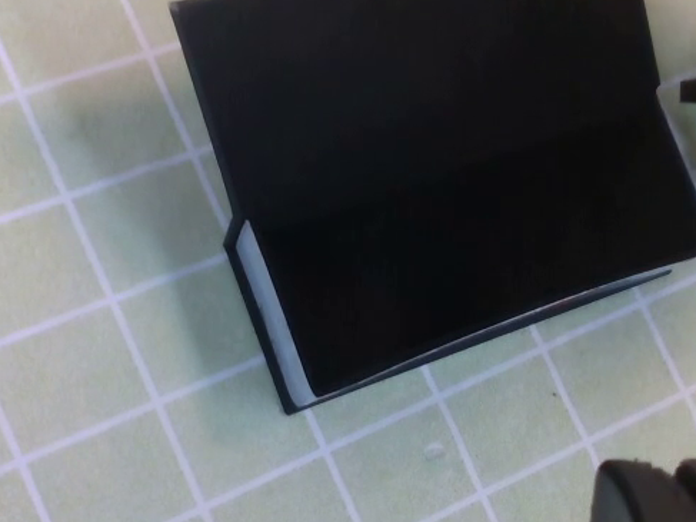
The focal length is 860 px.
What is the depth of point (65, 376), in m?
0.303
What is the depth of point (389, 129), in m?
0.285
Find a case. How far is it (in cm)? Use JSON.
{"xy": [439, 175], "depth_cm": 29.2}
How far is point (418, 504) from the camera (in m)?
0.319
